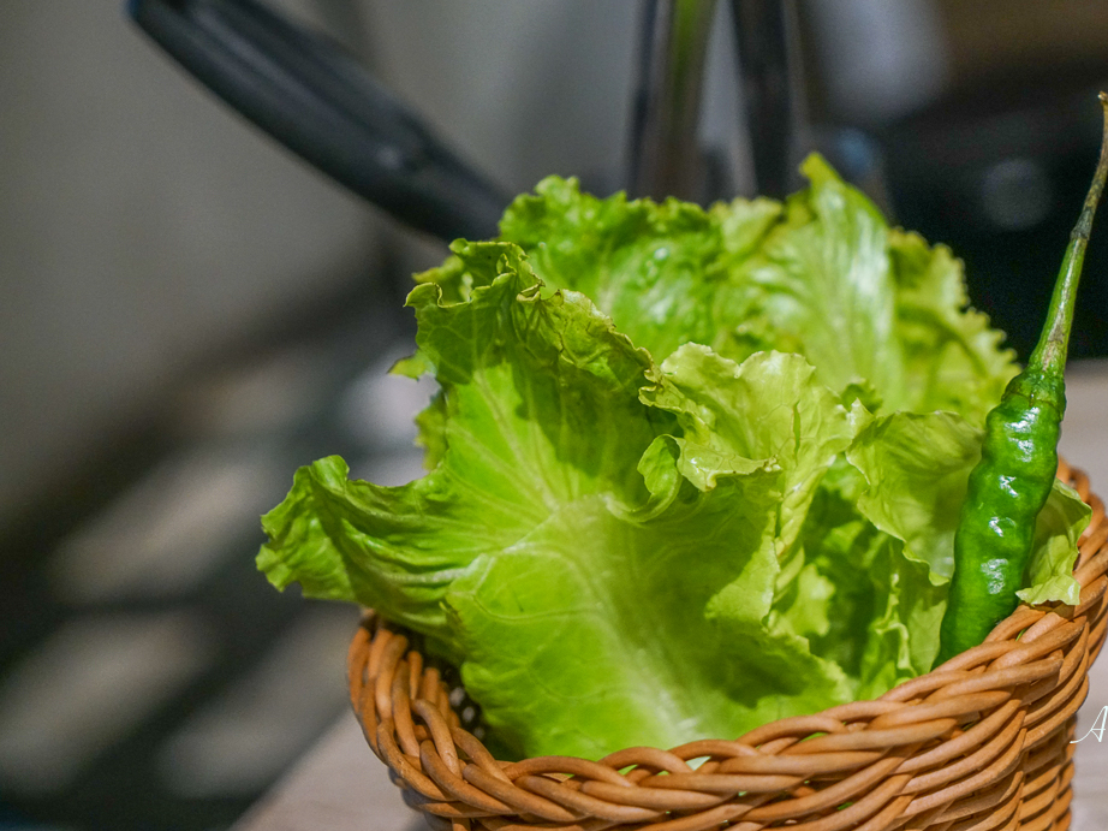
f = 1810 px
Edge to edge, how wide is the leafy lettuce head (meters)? 0.162 meters
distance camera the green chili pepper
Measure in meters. 0.356 meters
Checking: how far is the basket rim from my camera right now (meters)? 0.343 meters
